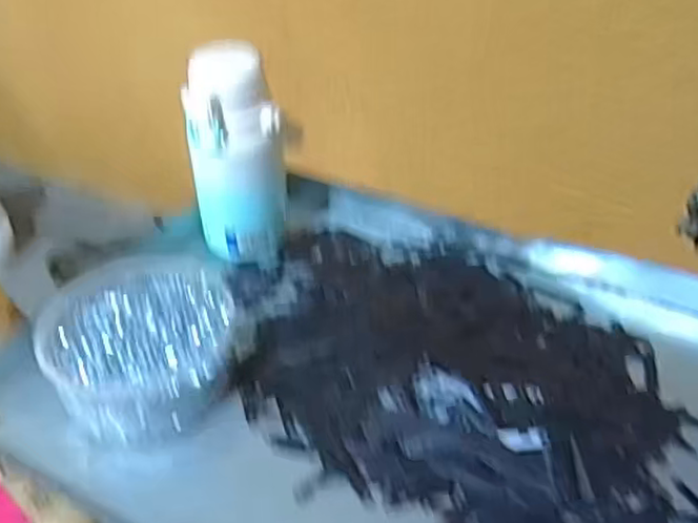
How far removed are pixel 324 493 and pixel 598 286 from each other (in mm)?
329

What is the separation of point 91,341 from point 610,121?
3.618 ft

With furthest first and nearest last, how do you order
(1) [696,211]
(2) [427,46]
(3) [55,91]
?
(3) [55,91] > (2) [427,46] > (1) [696,211]

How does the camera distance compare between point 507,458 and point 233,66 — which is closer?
point 507,458

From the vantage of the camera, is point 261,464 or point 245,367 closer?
point 261,464

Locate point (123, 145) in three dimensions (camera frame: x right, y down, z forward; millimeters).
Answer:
(-721, -371, 2262)

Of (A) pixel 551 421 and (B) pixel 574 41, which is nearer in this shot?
(A) pixel 551 421

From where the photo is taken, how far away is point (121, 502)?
494 mm

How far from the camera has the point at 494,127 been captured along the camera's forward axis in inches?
58.09

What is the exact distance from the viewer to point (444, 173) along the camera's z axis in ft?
5.131

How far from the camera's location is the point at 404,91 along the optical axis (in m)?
1.534

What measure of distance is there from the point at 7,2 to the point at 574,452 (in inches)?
88.77

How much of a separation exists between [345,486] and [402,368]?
10.2cm

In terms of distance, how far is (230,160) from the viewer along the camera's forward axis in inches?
25.56

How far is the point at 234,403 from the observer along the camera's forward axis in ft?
1.864

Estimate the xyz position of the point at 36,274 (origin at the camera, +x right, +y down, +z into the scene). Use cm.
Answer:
(-94.4, 4.0, 213.8)

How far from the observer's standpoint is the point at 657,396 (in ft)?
1.814

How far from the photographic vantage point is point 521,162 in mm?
1471

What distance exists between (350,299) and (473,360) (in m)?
0.143

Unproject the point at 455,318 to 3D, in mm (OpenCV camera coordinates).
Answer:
(91, 49, 603)

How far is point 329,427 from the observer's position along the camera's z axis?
531mm

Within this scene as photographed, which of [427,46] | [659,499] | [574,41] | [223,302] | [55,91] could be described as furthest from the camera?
[55,91]

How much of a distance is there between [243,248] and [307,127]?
40.40 inches
